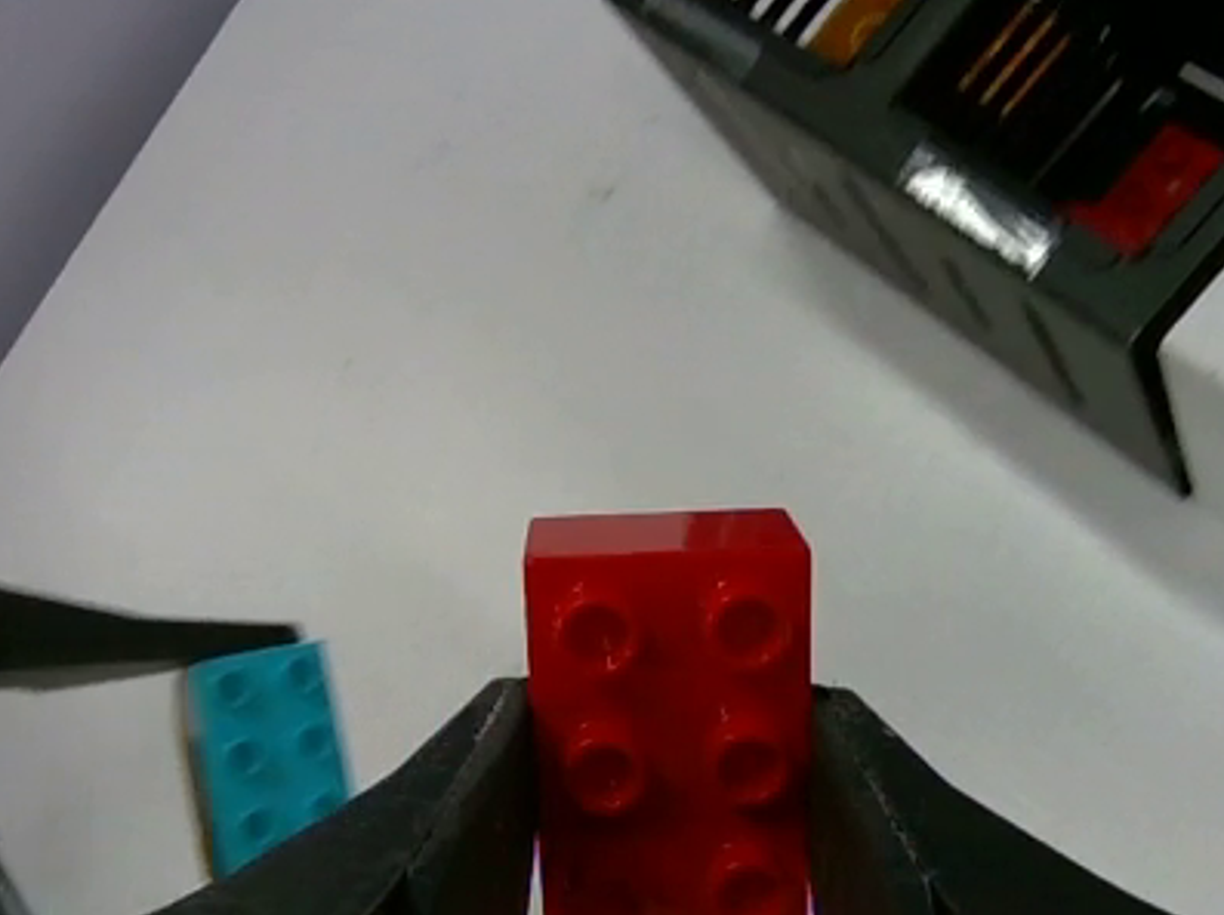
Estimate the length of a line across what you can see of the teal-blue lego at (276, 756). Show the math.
Actual span ≈ 3.2 cm
Edge pixels: (197, 771), (340, 745)
Span in the image = sqrt((340 - 197)^2 + (771 - 745)^2) = 145 px
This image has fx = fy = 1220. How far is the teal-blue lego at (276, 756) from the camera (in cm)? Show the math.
Distance = focal length * actual span / span in the image = 1220 * 3.2 / 145 = 26.9 cm
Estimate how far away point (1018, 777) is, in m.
0.367
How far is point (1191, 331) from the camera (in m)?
0.246
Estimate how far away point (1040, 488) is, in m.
0.385
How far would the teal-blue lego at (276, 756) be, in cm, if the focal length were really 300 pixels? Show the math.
Distance = focal length * actual span / span in the image = 300 * 3.2 / 145 = 6.6 cm
